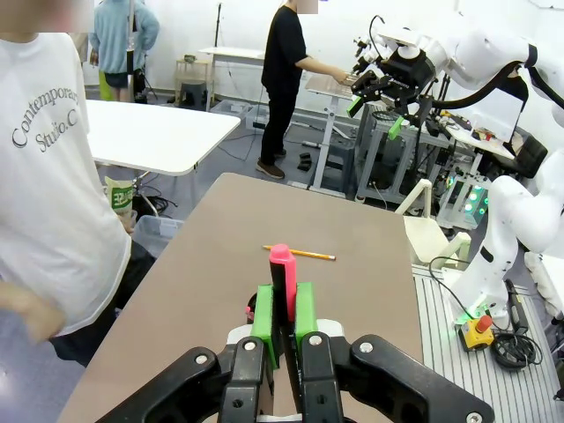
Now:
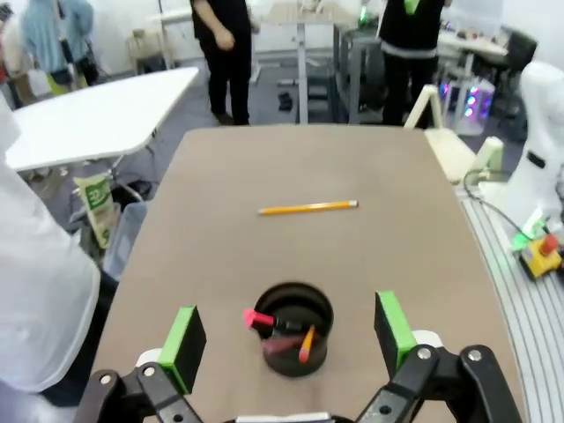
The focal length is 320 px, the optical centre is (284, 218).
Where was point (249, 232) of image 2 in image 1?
[254, 258]
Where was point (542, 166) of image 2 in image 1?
[490, 260]
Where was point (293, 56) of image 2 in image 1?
[323, 121]
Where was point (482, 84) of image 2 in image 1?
[486, 183]
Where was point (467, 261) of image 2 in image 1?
[404, 315]
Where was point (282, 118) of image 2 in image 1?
[298, 177]
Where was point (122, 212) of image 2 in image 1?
[136, 220]
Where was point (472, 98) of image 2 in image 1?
[474, 194]
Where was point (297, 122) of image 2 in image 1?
[310, 184]
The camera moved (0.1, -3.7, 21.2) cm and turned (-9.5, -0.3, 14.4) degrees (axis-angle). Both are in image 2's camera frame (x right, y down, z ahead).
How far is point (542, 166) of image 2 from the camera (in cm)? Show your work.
In image 1: (490, 260)
Lens distortion: too large to triangulate
Estimated depth ≈ 53.2 cm
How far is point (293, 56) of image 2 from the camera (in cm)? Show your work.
In image 1: (323, 121)
Lens distortion: too large to triangulate
Estimated depth ≈ 398.8 cm
